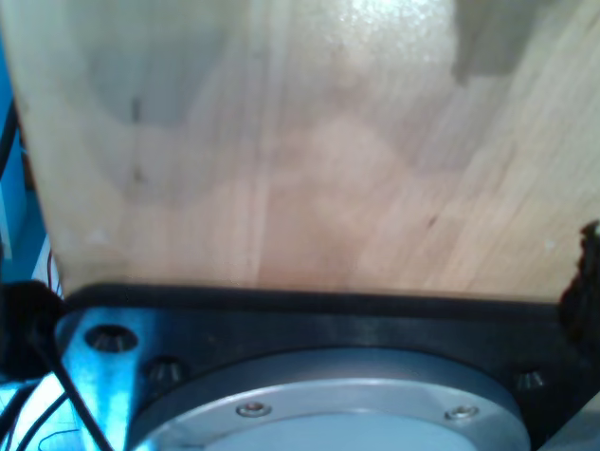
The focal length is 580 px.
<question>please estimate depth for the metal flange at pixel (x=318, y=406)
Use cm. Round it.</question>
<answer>14</answer>
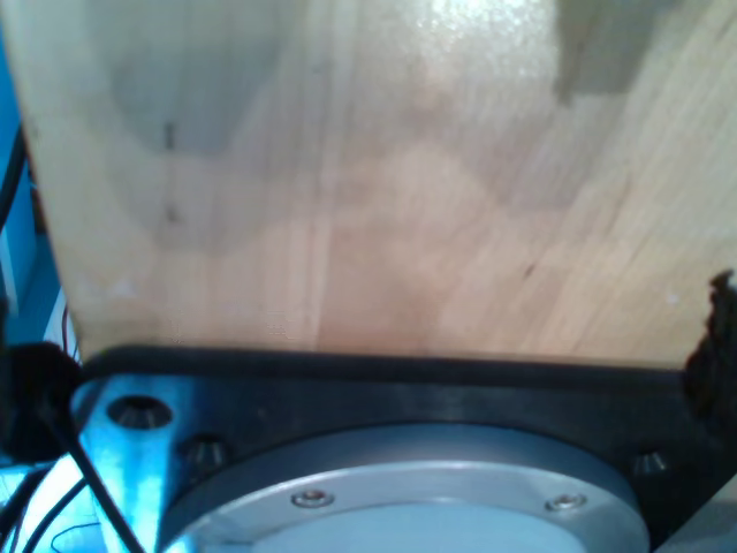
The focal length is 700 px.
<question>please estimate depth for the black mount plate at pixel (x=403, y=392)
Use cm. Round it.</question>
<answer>13</answer>
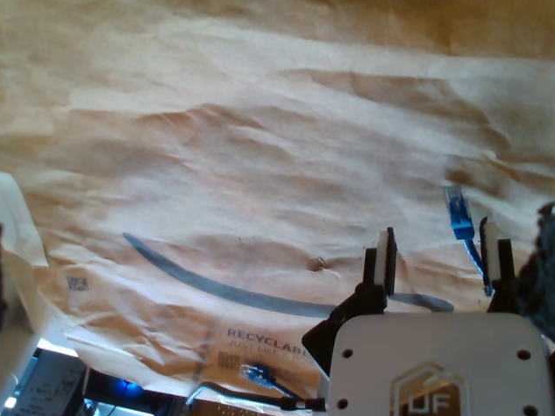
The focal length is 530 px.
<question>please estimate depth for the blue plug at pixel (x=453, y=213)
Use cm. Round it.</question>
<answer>33</answer>
